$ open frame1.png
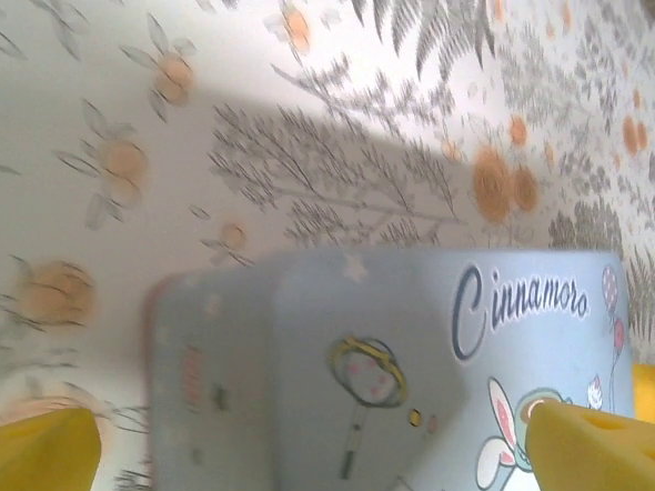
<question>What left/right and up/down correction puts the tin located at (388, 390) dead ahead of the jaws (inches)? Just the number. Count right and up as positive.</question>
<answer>(+0.6, +0.5)</answer>
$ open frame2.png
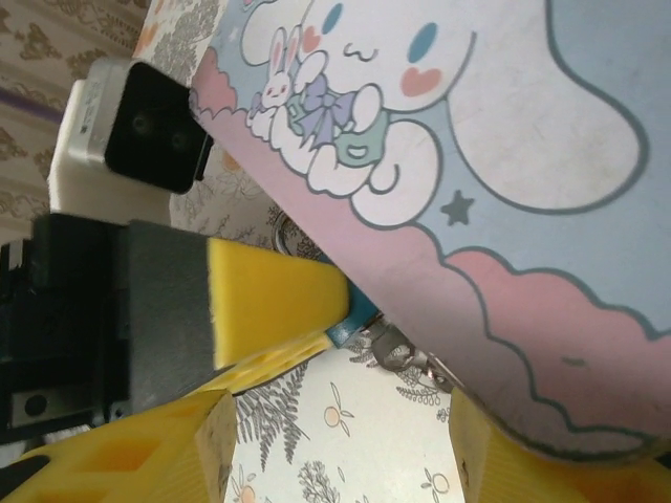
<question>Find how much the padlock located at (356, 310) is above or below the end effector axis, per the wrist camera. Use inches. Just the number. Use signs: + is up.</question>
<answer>+0.3</answer>
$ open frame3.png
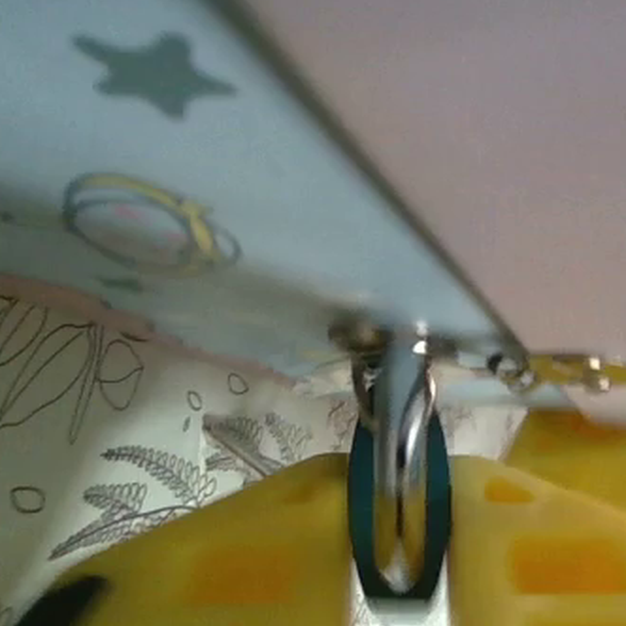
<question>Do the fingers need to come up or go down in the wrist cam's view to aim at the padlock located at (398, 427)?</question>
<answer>up</answer>
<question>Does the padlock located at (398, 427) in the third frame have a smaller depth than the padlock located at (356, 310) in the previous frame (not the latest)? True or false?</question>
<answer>True.</answer>
